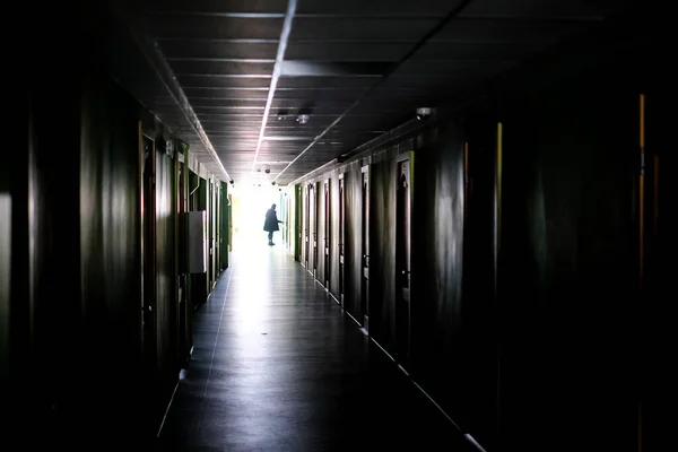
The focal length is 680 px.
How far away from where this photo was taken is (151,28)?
3.34 m

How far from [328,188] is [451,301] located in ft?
25.3

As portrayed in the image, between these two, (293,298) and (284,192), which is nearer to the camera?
(293,298)

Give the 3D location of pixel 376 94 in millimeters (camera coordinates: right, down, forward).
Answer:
(295, -1025, 5332)

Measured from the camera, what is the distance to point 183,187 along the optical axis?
7316 mm

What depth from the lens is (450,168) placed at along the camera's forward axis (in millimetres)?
5316

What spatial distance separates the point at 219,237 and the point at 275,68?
12641mm

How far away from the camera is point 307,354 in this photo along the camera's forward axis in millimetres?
7430

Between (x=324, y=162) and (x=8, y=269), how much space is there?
10.3 m

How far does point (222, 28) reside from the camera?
3342mm

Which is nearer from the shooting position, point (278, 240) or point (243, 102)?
point (243, 102)

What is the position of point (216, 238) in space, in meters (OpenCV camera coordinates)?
(-2.67, 0.28, 14.94)

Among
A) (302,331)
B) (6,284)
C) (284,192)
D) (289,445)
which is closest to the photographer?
(6,284)

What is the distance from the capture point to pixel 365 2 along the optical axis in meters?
2.95

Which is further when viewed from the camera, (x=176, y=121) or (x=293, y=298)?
(x=293, y=298)

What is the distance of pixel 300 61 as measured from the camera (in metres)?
4.20

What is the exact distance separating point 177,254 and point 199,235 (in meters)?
0.28

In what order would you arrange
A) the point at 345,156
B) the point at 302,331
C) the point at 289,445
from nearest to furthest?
the point at 289,445, the point at 302,331, the point at 345,156

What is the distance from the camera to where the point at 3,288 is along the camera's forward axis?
99.0 inches

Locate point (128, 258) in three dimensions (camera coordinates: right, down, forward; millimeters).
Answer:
(-1249, 191, 4059)

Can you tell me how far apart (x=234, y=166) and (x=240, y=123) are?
6.98 m

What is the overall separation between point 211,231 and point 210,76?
8.95m

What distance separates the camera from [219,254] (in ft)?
53.6
